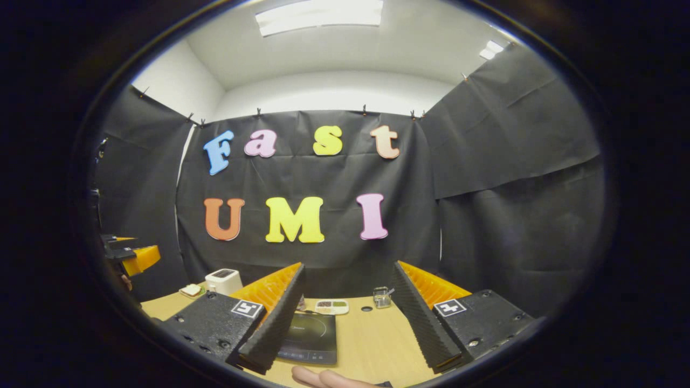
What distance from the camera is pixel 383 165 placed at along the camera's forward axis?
3.624ft

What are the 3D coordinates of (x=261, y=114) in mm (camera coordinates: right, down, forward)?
(-675, -747, 1094)

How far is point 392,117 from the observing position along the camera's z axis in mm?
1246

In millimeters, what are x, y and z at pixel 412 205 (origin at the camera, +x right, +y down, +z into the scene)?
(414, 51, 1031)

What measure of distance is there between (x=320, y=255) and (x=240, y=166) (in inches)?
32.75

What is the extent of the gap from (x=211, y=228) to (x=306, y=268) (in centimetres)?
67.8

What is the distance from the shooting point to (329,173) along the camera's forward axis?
42.51 inches

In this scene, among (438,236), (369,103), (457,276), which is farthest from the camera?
(369,103)

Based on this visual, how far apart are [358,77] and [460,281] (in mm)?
2498

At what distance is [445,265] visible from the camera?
34.24 inches

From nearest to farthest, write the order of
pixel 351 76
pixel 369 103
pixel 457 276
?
pixel 457 276 < pixel 369 103 < pixel 351 76

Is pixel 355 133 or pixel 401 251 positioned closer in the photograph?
pixel 401 251

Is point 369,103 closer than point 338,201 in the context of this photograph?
No

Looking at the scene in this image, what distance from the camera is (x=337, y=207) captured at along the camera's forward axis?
1.026m

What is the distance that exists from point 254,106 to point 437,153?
5.914 feet

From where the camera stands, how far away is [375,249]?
974 millimetres

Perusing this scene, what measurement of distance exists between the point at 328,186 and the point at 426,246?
0.751 meters

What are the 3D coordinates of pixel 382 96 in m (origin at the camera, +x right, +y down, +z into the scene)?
(0.404, -1.298, 1.615)

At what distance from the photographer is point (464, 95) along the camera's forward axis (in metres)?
0.692

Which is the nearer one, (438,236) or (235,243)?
(235,243)

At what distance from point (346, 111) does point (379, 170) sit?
613 millimetres

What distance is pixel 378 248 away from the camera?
97.6 cm

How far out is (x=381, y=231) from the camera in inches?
38.86
